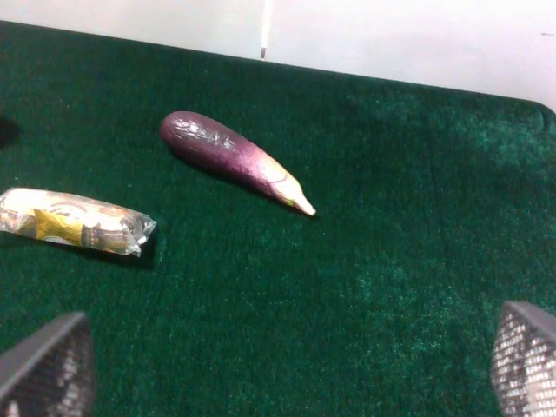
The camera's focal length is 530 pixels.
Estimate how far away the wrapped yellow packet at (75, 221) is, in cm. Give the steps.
Actual size ≈ 4.3 cm
Edge pixels: (71, 245), (80, 195)
Size in pixels = √((80 - 71)² + (245 - 195)²) = 51 px
Depth = focal length × actual size / size in pixels = 530 × 4.3 / 51 = 44.7 cm
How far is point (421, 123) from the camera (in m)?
0.62
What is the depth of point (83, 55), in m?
0.63
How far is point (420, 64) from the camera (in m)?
0.67
